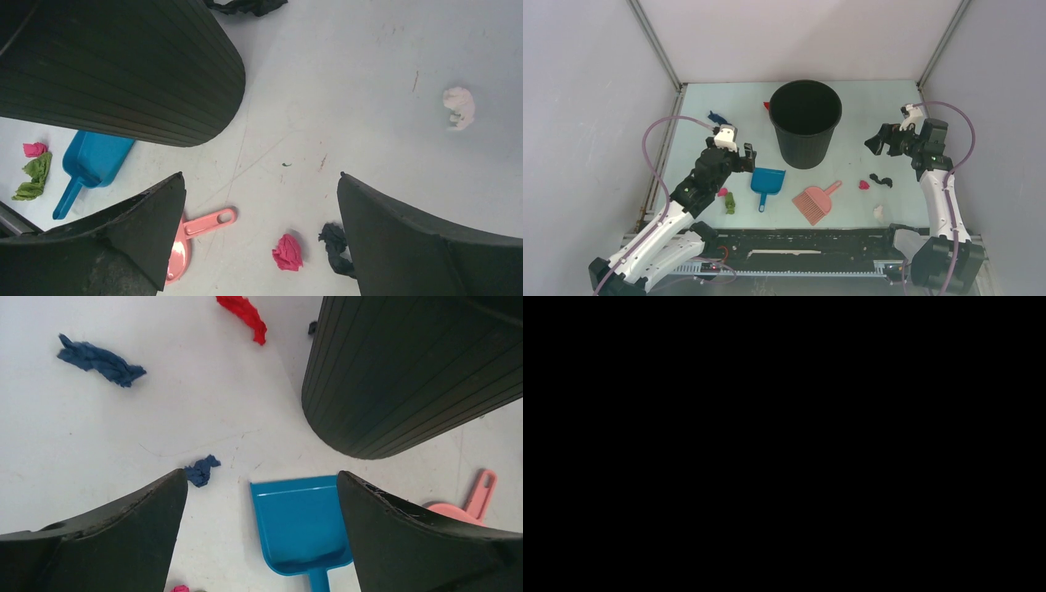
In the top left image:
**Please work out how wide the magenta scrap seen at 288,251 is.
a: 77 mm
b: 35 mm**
b

